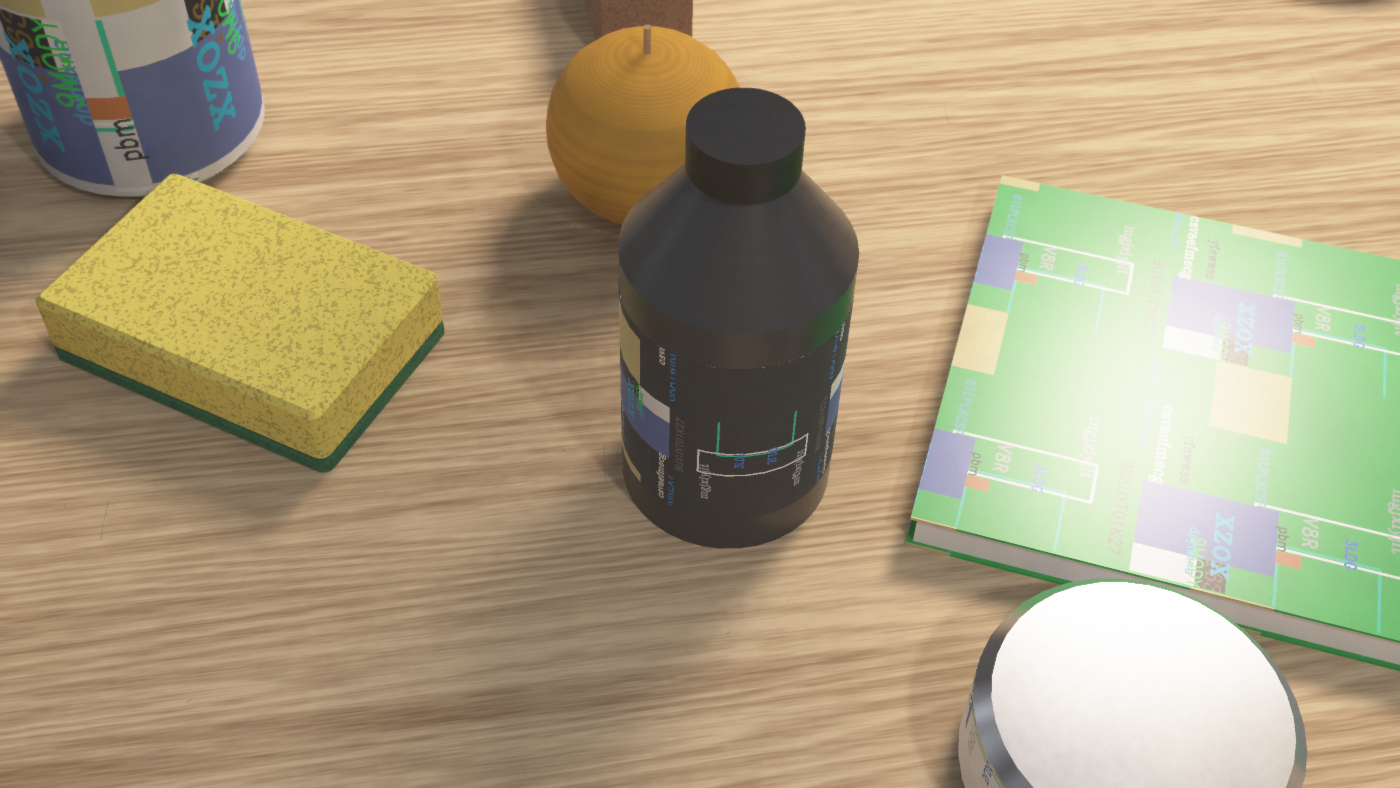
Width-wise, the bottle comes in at 6.2 centimetres.
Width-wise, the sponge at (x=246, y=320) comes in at 7.4 centimetres.
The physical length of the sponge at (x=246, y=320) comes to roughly 11.1 centimetres.
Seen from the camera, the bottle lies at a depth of 40.6 centimetres.
